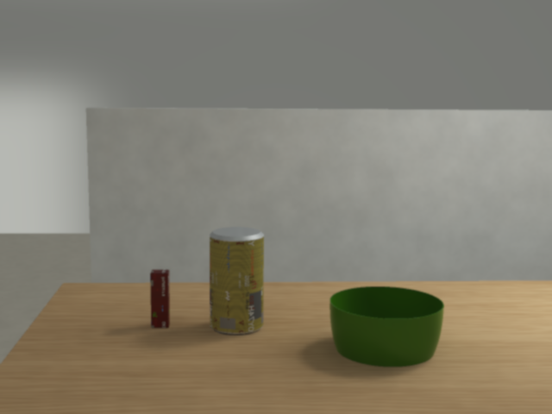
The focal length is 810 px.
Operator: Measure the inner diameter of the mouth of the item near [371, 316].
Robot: About 12.7 cm.
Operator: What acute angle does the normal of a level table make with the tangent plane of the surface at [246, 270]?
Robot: About 0°.
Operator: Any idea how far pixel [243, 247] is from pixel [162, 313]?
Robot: About 13.8 cm.
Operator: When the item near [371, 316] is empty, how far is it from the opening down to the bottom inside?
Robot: About 5.1 cm.
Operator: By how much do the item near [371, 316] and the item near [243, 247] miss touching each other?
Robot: About 9.1 cm.
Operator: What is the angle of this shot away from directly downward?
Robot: About 80°.
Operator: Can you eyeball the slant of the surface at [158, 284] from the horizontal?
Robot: About 90°.
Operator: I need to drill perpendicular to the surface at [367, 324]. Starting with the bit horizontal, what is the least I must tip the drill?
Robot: About 2°.
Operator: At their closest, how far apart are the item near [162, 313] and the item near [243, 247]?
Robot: About 5.1 cm.
